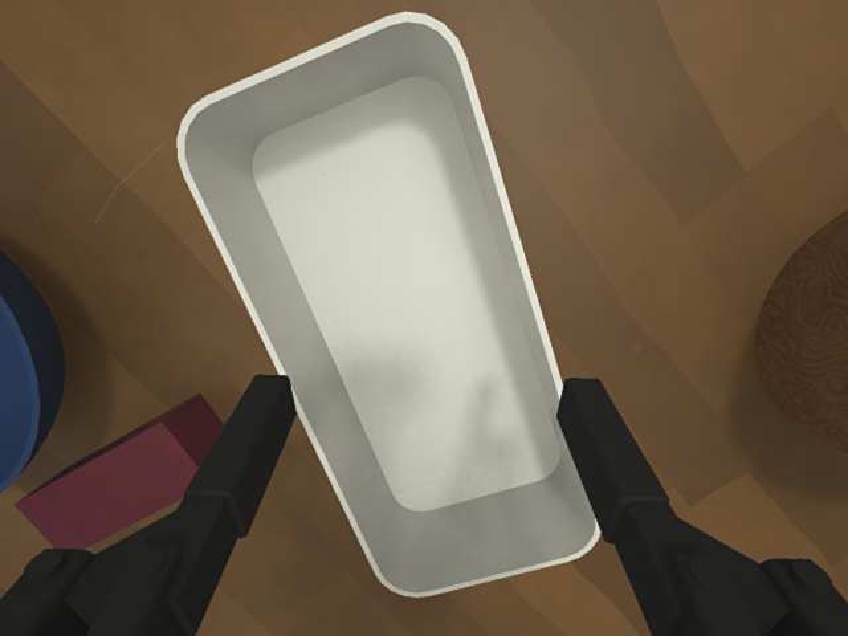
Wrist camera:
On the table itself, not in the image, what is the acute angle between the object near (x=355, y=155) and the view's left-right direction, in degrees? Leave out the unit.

70

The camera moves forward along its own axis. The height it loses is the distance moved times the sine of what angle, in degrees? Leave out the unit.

75

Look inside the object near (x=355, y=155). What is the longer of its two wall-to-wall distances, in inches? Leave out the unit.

8.2

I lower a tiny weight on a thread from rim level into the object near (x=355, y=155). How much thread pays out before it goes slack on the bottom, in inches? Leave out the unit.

1.9

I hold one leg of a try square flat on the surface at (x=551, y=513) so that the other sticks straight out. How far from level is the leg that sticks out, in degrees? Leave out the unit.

0

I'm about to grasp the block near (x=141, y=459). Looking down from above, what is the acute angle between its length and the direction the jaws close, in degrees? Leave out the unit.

30

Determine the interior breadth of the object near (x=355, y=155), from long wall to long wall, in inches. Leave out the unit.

3.7

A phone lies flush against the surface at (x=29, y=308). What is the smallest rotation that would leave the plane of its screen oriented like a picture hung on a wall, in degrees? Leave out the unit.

25

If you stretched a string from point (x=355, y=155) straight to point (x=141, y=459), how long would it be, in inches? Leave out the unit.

6.8

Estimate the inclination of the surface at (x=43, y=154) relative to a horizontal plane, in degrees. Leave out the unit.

0

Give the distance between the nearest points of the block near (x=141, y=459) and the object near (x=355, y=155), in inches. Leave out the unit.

2.6

